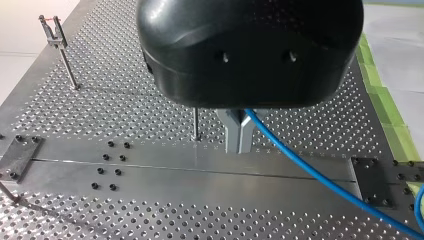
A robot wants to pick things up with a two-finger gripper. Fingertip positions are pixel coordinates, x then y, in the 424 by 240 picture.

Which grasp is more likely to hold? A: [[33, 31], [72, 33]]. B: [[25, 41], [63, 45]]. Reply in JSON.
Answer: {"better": "A", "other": "misses"}

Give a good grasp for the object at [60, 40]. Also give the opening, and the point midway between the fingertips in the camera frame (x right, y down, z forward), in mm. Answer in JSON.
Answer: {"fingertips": [[39, 34], [68, 28]], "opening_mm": 53, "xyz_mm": [-310, -184, 590]}

